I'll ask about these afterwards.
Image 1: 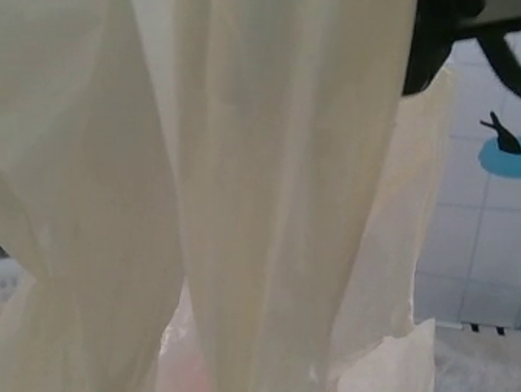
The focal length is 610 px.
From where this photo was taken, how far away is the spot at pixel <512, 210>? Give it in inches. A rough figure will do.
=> 28 in
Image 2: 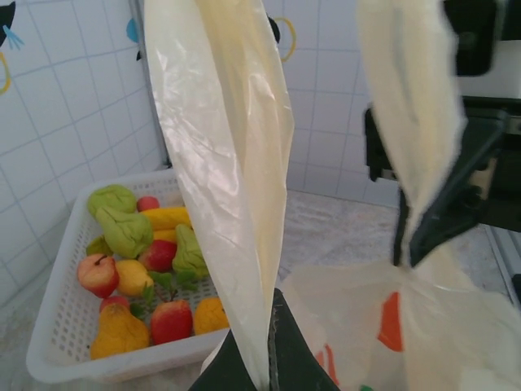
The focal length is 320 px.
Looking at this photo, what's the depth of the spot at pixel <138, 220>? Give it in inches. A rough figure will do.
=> 18 in
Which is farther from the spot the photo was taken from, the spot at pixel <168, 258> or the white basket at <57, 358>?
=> The spot at pixel <168, 258>
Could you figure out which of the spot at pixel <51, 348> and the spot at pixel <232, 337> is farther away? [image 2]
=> The spot at pixel <51, 348>
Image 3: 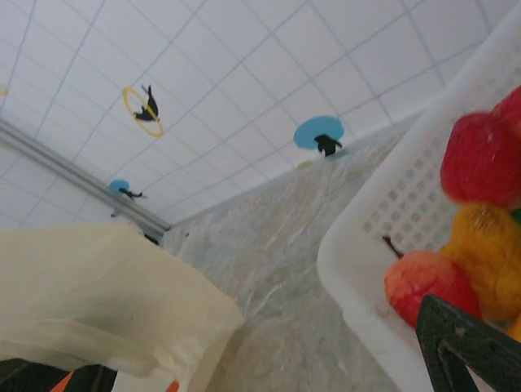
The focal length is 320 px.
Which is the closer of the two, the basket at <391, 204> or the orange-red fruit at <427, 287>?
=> The orange-red fruit
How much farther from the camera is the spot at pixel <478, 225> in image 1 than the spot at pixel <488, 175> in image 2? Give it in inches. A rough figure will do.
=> 22 in
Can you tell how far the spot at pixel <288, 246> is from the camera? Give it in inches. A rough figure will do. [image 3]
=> 18 in
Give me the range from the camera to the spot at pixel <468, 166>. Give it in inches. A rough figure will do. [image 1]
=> 28 in
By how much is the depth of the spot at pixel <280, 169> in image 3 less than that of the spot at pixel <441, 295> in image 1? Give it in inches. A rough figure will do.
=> 7 in
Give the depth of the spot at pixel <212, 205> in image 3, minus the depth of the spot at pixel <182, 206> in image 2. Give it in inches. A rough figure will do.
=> 7 in
